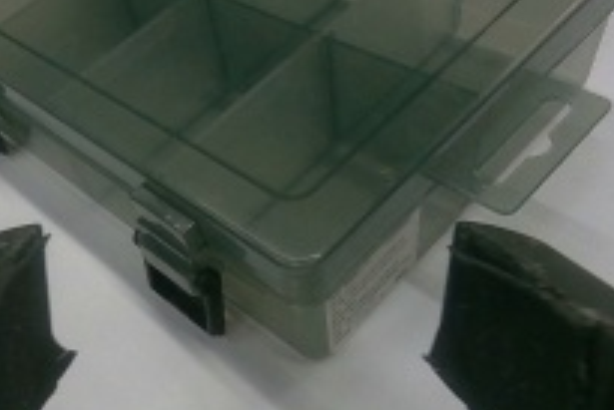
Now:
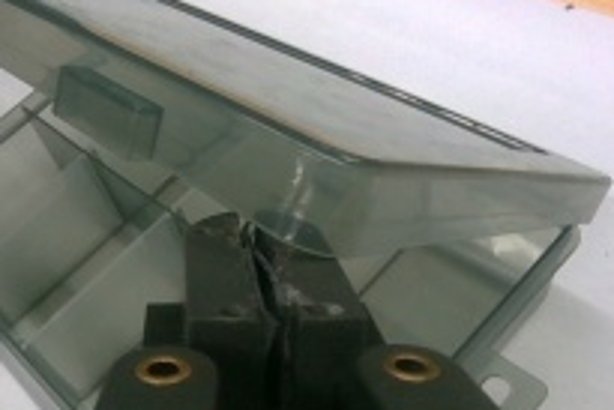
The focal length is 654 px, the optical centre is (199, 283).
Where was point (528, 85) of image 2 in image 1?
out of view
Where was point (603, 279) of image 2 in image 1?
out of view
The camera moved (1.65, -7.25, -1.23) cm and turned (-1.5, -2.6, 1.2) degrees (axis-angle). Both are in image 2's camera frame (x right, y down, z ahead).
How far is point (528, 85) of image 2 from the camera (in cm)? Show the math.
In image 1: out of view, so can't triangulate
Depth ≈ 25.0 cm
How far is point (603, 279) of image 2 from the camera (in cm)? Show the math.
In image 1: out of view, so can't triangulate
Depth ≈ 20.2 cm
